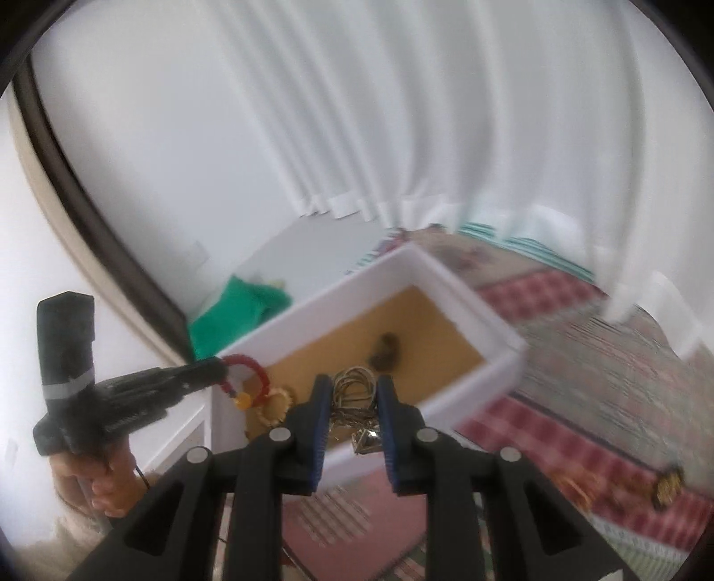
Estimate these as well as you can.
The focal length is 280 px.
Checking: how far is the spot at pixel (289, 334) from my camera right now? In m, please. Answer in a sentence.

The spot at pixel (289, 334) lies at roughly 0.538 m from the camera.

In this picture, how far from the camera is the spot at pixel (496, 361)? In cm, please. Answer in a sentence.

The range from the camera to the spot at pixel (496, 361) is 28.5 cm.

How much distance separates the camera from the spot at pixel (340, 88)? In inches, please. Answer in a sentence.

The spot at pixel (340, 88) appears at a camera distance of 19.5 in.

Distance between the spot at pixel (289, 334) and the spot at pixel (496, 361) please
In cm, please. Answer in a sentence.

The spot at pixel (496, 361) lies at a distance from the spot at pixel (289, 334) of about 38.8 cm.

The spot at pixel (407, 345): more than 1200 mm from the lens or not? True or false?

False

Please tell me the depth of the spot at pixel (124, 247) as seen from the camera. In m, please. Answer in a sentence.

Seen from the camera, the spot at pixel (124, 247) lies at a depth of 0.716 m.

